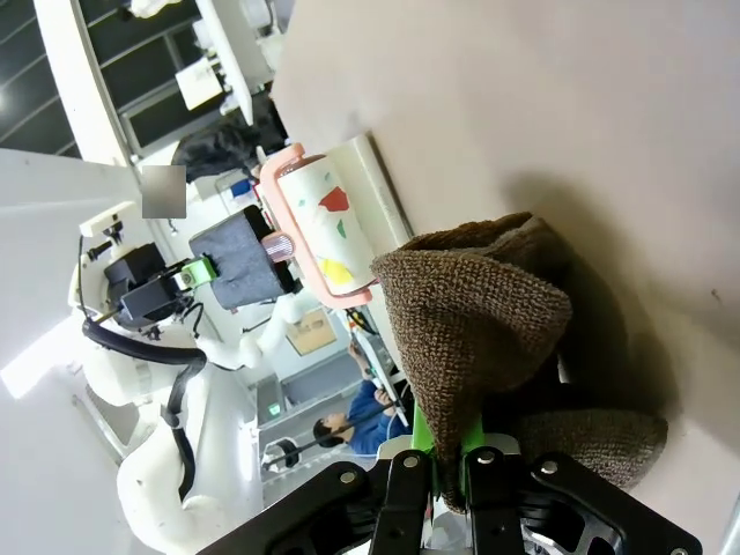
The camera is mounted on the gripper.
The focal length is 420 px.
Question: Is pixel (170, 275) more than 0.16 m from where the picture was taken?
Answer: Yep

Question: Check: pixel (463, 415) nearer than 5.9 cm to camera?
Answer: Nope

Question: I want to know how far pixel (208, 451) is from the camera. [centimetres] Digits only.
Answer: 366.4

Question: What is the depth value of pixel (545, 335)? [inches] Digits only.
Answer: 4.5

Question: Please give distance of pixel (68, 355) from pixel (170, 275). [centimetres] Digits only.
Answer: 261.9

